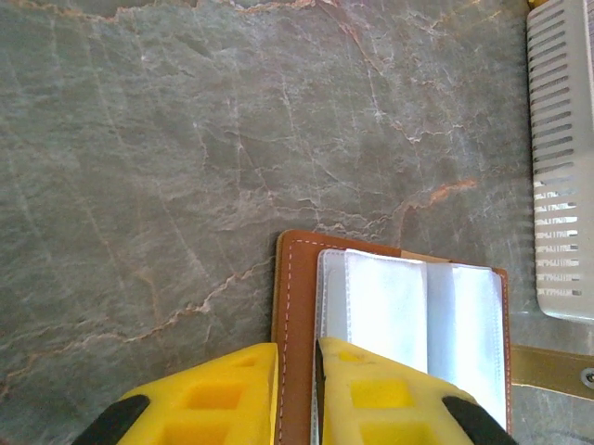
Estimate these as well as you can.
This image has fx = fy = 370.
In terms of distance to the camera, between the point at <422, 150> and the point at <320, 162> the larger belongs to the point at <422, 150>.
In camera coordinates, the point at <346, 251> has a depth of 12.0 centimetres.
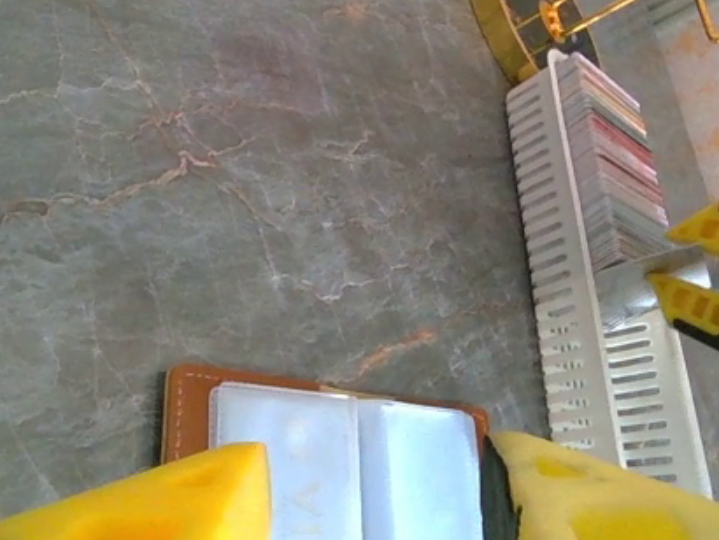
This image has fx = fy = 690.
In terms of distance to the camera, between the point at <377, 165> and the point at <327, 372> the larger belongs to the point at <377, 165>.
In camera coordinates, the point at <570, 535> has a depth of 6.8 centimetres.
